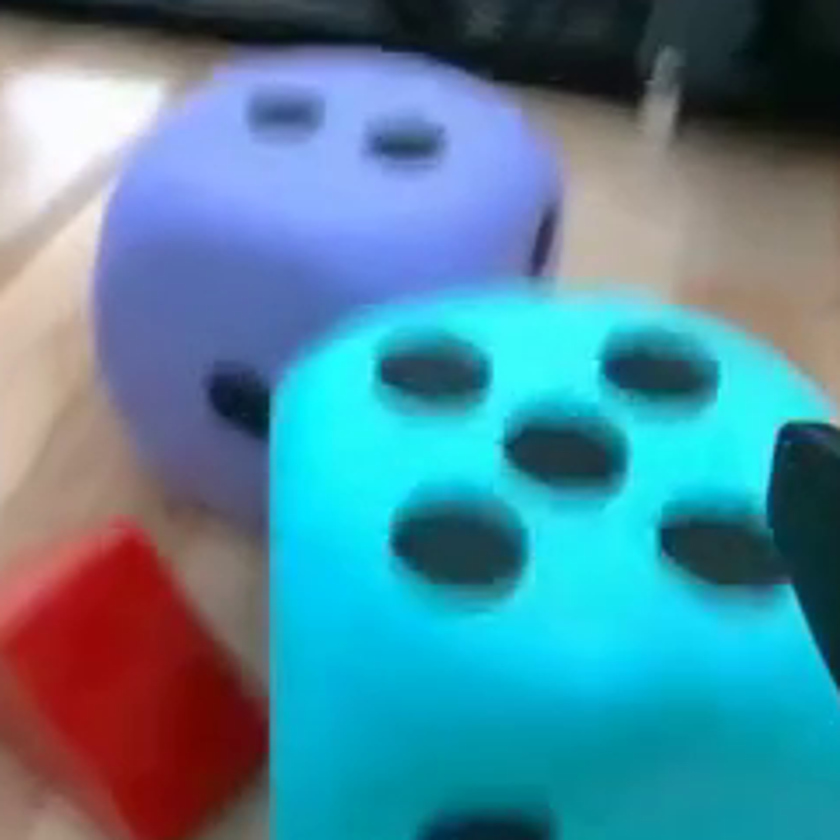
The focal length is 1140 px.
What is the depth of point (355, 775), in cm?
13.3
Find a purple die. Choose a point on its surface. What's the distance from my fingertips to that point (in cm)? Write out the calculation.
Where the fingertips would meet: pixel (377, 459), depth ~ 10.9 cm
Purple die: pixel (334, 187), depth ~ 21.5 cm
Ahead = object depth - fingertip depth = 21.5 - 10.9 = 10.6 cm
Right of the fingertips ~ 0.2 cm
Down from the fingertips ~ -3.3 cm
Straight-line distance = sqrt(ahead**2 + right**2 + down**2) = sqrt(10.6**2 + 0.2**2 + (-3.3)**2) = 11.1 cm
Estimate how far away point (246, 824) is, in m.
0.19
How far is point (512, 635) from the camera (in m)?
0.13
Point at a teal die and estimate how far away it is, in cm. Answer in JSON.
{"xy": [561, 729], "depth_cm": 12.7}
